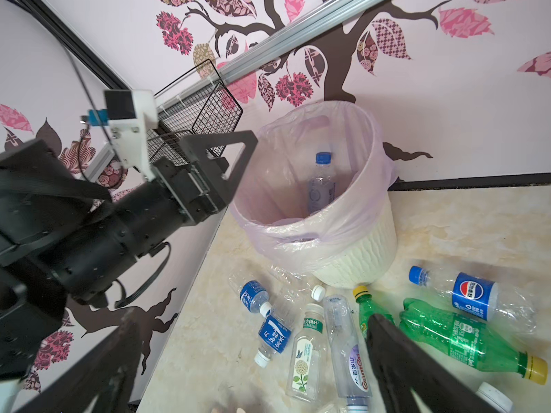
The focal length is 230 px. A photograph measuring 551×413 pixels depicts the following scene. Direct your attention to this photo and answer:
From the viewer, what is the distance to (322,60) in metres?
0.454

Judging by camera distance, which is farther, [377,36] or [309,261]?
[377,36]

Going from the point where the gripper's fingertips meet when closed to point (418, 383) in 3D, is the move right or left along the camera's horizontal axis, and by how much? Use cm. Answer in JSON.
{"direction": "right", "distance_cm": 5.1}

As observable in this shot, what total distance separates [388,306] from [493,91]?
0.402m

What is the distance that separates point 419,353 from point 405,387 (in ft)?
0.054

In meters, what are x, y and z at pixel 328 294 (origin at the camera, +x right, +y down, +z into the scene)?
(0.119, 0.189, 0.561)

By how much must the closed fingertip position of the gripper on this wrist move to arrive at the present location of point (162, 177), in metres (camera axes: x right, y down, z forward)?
(-0.088, -0.071, 0.096)

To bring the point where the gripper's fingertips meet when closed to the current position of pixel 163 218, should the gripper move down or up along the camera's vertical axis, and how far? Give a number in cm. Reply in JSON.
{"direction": "up", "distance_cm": 3.6}

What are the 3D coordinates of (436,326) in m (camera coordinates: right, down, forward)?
(0.247, 0.174, 0.397)

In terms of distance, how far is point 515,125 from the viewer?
0.459 metres

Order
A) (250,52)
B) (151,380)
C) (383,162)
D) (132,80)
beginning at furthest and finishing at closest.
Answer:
(151,380)
(132,80)
(250,52)
(383,162)

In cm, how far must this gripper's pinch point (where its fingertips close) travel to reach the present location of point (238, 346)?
59.0

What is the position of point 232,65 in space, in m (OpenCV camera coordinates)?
(-0.090, -0.275, 0.464)

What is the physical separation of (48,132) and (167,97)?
1.014ft

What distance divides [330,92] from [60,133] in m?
0.682

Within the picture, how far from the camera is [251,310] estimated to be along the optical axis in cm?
58.7

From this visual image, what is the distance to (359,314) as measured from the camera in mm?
478

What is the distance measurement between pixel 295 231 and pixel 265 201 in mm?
210

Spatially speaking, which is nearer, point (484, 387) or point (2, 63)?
point (484, 387)

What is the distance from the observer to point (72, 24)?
518 millimetres

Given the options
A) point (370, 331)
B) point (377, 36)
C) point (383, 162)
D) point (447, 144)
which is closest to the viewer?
point (370, 331)

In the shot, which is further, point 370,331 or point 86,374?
point 370,331

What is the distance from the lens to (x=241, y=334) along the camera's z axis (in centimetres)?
61.4

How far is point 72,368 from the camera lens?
0.065 m

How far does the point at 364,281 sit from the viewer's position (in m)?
0.513

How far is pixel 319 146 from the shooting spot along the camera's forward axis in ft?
1.715

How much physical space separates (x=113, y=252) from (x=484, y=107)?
61.3cm
